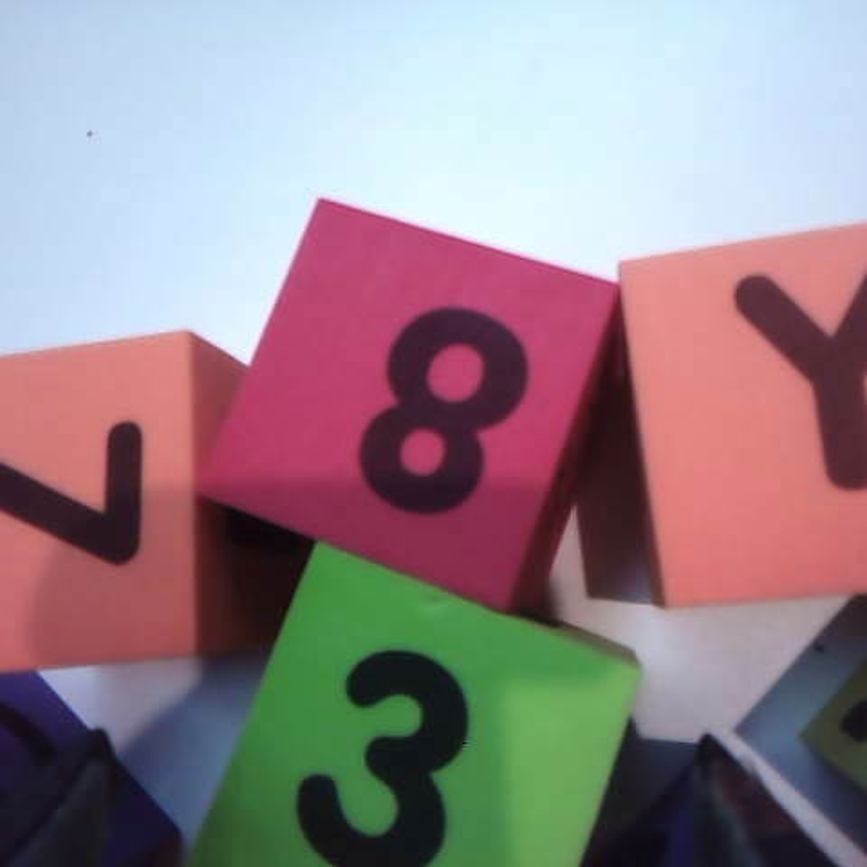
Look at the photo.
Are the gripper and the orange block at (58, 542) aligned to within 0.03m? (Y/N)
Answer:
N
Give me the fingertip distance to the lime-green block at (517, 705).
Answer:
21mm
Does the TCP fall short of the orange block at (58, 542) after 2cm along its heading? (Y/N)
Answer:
Y
